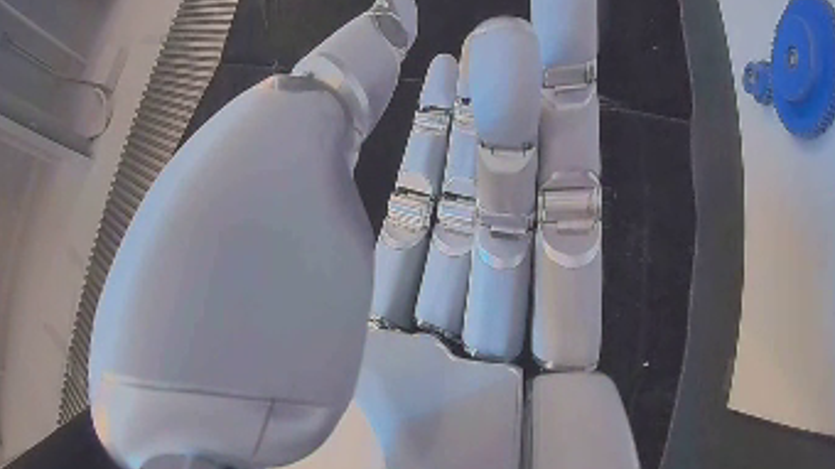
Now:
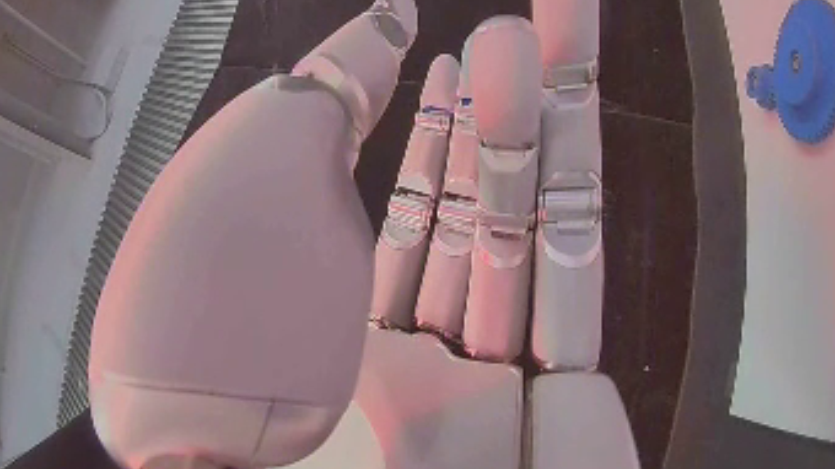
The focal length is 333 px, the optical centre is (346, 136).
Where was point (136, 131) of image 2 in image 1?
[136, 129]
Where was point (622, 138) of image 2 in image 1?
[621, 136]
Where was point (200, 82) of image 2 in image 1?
[198, 80]
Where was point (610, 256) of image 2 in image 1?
[609, 254]
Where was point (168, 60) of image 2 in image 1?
[167, 58]
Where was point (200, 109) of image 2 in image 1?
[200, 107]
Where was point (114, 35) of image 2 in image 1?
[114, 34]
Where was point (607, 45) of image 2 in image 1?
[606, 43]
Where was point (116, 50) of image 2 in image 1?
[116, 48]
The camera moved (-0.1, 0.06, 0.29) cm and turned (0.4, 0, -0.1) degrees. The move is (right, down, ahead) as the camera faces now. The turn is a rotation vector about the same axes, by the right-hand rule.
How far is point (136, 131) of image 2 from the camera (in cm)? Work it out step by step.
Match in image 1: (136, 129)
Lens distortion: too large to triangulate
Depth ~ 112.1 cm
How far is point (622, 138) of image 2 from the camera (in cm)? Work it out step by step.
Match in image 1: (621, 136)
Lens distortion: too large to triangulate
Depth ~ 58.1 cm
